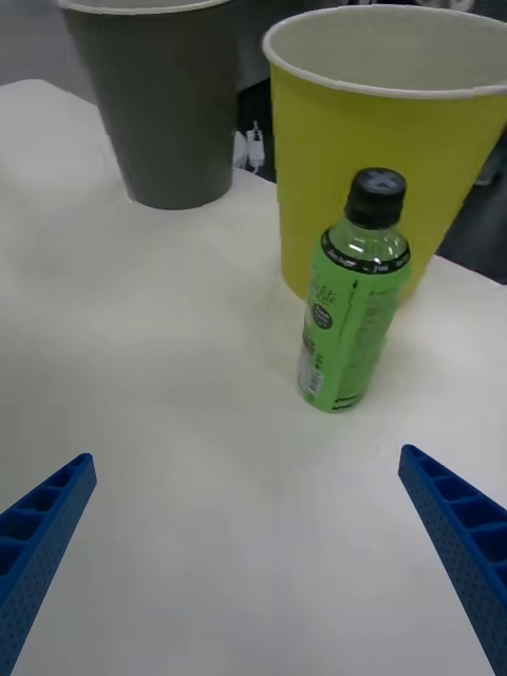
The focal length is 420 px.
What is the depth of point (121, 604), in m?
0.27
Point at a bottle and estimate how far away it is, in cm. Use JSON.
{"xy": [358, 276], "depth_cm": 24.6}
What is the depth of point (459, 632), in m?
0.26
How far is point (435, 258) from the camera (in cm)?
50.2
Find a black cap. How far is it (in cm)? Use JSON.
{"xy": [375, 198], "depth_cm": 22.2}
